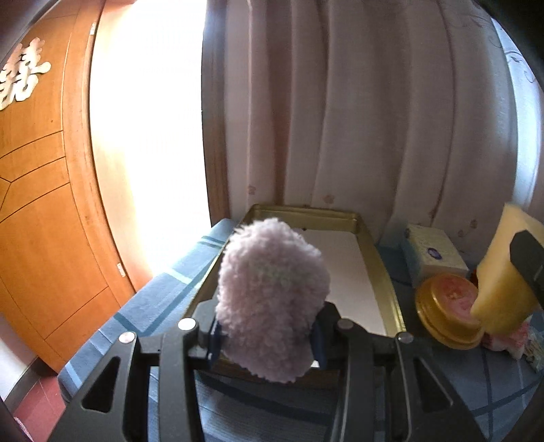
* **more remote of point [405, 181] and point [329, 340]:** point [405, 181]
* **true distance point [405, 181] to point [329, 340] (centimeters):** 30.9
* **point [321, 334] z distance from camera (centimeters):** 7.4
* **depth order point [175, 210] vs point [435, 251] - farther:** point [175, 210]
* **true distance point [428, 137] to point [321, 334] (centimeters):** 32.7
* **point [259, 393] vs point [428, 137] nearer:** point [259, 393]
